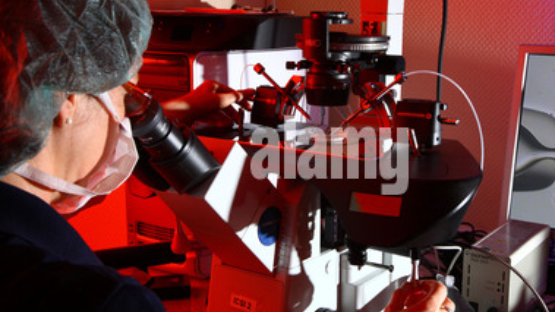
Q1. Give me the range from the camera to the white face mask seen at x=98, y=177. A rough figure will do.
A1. 1.20 metres.

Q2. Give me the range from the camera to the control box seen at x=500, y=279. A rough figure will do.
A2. 1.56 metres.

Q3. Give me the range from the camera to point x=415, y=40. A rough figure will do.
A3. 2.05 metres.

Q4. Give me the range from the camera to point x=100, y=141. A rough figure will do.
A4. 1.17 metres.

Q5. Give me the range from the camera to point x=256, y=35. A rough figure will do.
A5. 1.75 metres.

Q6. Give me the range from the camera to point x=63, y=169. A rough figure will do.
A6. 1.14 metres.

